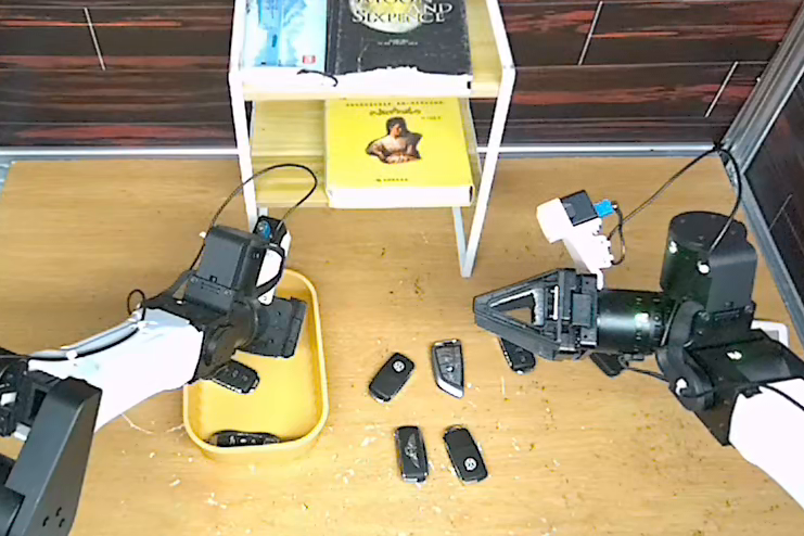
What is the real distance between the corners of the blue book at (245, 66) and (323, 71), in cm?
8.3
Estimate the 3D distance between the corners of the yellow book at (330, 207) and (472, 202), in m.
0.169
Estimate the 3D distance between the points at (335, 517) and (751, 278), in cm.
50.1
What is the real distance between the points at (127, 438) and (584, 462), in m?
0.536
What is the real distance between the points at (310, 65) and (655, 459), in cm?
60.0
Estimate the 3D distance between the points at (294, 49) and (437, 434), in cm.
47.5
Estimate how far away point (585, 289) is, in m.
0.663
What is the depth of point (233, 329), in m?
0.748
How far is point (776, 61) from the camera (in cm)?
111.1
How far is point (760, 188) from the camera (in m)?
1.248
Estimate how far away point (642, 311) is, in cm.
67.2
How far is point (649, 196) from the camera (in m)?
0.712
